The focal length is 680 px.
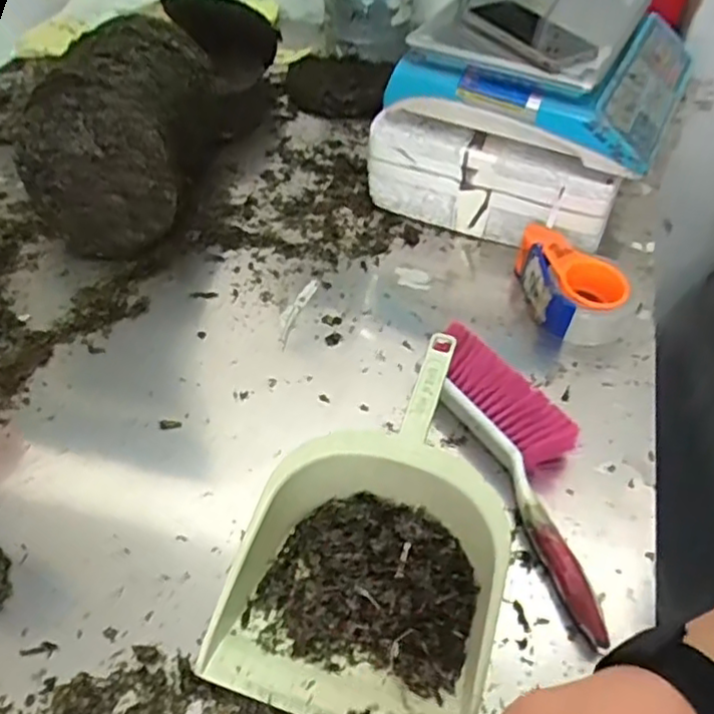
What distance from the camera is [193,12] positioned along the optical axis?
1.126 metres

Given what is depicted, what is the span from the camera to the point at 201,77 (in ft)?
3.186

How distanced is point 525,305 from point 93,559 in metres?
0.586

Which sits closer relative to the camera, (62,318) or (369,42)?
(62,318)

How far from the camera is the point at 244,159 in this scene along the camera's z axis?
110.1 centimetres

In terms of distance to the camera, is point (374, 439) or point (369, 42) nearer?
point (374, 439)

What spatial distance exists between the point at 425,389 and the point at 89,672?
1.232 feet

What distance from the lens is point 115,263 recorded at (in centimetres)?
91.5

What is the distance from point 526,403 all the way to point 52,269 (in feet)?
2.108

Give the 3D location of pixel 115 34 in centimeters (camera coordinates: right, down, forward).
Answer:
(-31.9, -42.6, 91.7)

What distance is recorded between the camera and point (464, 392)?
0.739 meters

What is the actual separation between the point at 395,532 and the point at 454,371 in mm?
217

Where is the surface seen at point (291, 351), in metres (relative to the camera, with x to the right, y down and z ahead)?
(-0.078, -0.006, 0.813)

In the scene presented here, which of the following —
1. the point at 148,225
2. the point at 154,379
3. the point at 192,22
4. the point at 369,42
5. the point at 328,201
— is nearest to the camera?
the point at 154,379

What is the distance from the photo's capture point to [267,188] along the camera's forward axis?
3.448 ft

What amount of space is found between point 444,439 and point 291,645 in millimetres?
269

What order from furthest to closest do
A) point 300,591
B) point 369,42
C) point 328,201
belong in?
point 369,42 > point 328,201 > point 300,591

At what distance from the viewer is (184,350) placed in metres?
0.818

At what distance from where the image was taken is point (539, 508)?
2.091 ft

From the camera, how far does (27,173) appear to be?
896 mm

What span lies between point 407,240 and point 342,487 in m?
0.456

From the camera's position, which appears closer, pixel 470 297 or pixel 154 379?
pixel 154 379

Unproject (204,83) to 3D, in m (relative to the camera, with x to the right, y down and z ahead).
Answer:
(-0.217, -0.386, 0.980)
